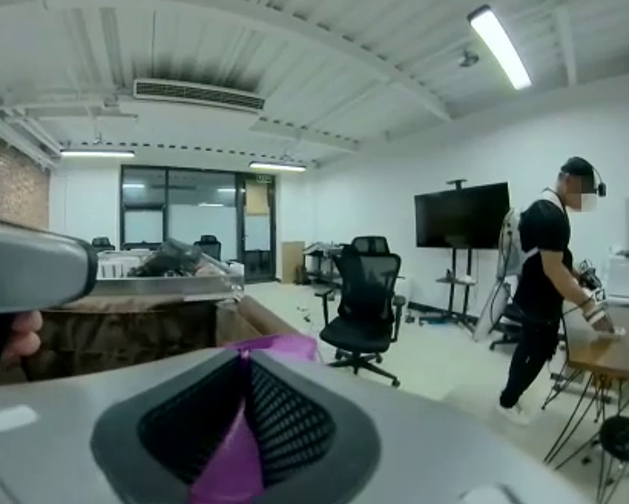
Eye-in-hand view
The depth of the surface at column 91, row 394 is 1.7 inches.
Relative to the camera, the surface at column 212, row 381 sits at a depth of 3.4 inches.
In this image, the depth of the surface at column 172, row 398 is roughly 2.3 inches.
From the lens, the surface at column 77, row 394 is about 1.6 inches away.
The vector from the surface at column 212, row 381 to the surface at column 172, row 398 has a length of 1.1 inches.
